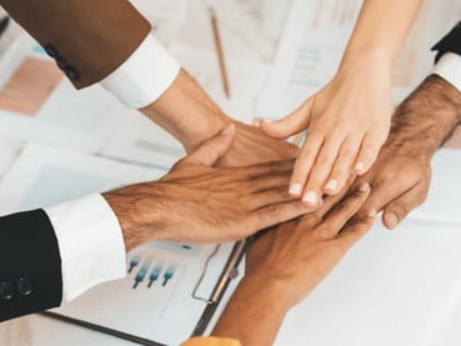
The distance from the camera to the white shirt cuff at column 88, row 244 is 4.0 ft.
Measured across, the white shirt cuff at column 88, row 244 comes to 0.3 ft.
